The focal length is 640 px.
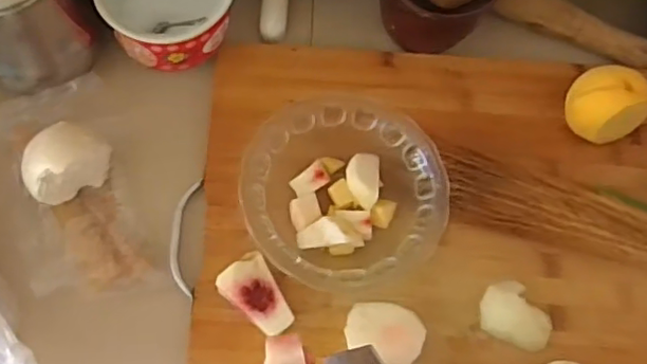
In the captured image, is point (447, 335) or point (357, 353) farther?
point (447, 335)

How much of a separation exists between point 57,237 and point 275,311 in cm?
19.4

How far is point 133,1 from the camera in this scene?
1.945 ft

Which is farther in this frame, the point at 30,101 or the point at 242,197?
the point at 30,101

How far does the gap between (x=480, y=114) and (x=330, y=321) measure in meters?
0.24

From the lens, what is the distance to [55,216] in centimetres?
53.0

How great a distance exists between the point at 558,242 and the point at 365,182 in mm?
175

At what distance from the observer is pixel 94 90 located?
22.23 inches

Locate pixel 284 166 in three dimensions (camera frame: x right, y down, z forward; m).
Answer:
(-0.034, -0.014, 0.561)

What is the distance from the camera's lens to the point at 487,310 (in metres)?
0.55

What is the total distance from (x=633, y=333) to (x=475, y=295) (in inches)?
5.28

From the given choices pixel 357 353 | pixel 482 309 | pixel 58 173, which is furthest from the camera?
pixel 482 309

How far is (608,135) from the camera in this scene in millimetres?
599

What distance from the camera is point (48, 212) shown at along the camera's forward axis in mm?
527

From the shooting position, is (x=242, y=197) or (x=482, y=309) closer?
(x=242, y=197)

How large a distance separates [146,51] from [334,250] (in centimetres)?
24.3

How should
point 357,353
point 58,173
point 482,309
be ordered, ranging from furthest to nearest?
point 482,309, point 58,173, point 357,353

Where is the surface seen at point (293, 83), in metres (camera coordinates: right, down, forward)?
(-0.029, -0.095, 0.608)

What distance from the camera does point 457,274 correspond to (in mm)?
564

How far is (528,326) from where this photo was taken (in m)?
0.54

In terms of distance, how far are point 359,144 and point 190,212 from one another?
16.2 centimetres

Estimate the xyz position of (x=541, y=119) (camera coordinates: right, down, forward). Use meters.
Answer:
(0.205, -0.060, 0.621)

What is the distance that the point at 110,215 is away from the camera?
0.55 m
